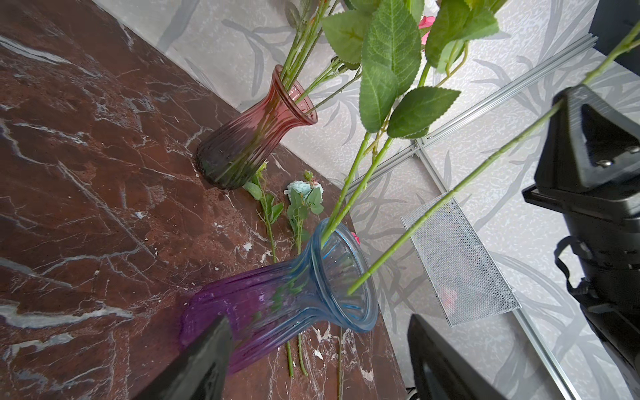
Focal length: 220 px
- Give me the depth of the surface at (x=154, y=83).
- Around 41.7 centimeters.
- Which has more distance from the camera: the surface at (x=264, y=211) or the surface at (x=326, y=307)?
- The surface at (x=264, y=211).
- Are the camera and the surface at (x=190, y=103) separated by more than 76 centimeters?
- No.
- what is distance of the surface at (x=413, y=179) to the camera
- Around 93.7 centimeters.
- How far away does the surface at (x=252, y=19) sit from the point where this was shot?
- Around 49.7 centimeters.
